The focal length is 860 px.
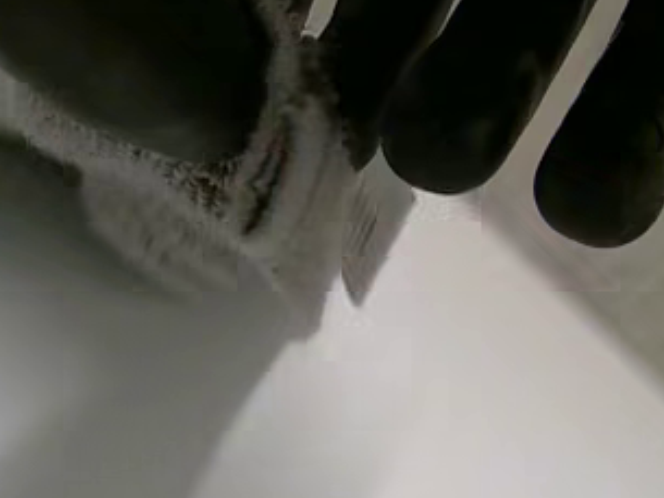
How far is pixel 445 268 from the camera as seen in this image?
0.562 m

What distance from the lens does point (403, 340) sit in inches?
18.25

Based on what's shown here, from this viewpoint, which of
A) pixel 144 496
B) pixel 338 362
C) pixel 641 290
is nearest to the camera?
pixel 144 496

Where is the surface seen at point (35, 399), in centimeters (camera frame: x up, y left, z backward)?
(-5.0, 9.8, -28.5)

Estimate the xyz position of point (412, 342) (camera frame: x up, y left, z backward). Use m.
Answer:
(-0.051, -0.044, -0.467)

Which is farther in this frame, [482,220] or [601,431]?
[482,220]

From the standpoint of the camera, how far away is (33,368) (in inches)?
11.54

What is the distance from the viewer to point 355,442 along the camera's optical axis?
371mm

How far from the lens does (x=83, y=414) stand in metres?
0.293

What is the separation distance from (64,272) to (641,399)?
0.431 metres

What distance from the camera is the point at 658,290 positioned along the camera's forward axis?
0.626m

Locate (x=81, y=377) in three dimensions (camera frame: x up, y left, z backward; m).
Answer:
(-0.046, 0.089, -0.305)

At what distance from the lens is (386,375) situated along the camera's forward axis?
42.7 cm

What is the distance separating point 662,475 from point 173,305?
34.5 cm

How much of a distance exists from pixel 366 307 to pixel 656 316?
0.910 ft

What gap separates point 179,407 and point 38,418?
58 millimetres

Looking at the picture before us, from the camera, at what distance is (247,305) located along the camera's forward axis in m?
0.393

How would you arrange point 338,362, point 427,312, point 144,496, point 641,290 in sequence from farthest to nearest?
1. point 641,290
2. point 427,312
3. point 338,362
4. point 144,496

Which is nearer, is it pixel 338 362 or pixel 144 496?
pixel 144 496

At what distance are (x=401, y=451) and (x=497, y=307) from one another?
0.679 ft

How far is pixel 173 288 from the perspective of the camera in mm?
370

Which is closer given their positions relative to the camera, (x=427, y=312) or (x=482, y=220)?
(x=427, y=312)

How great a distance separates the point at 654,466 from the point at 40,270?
0.398 metres
